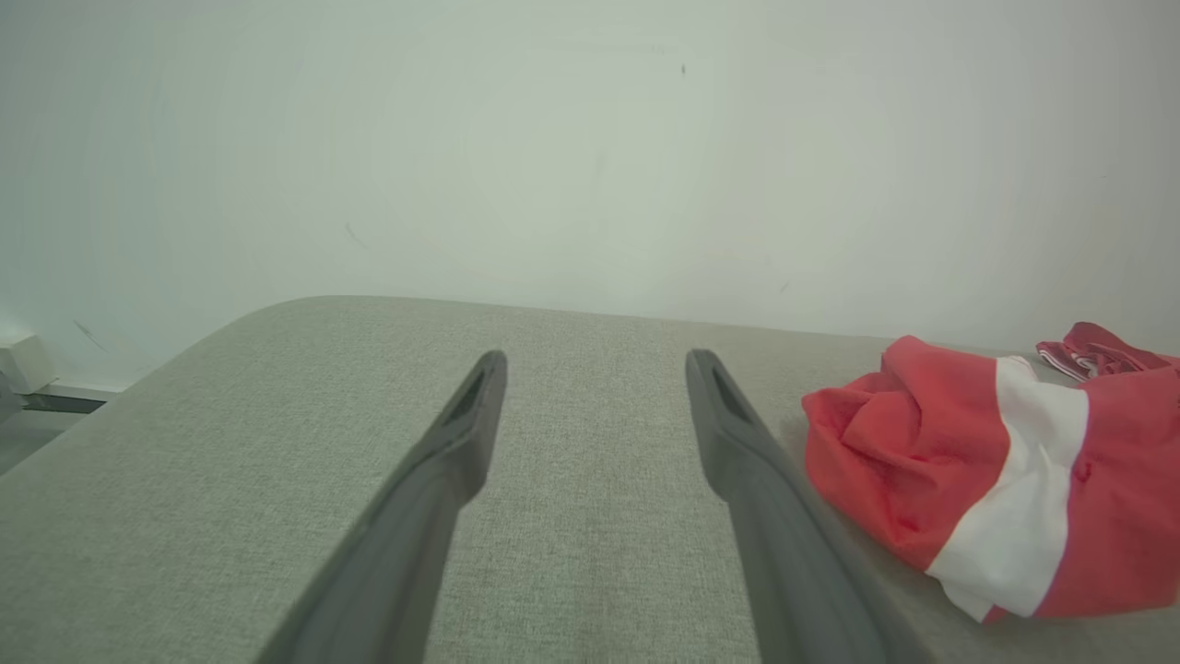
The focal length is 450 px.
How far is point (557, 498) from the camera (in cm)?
23.7
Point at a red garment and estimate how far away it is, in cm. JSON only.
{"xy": [997, 471], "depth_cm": 20.1}
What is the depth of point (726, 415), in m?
0.086
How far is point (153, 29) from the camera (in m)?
0.479
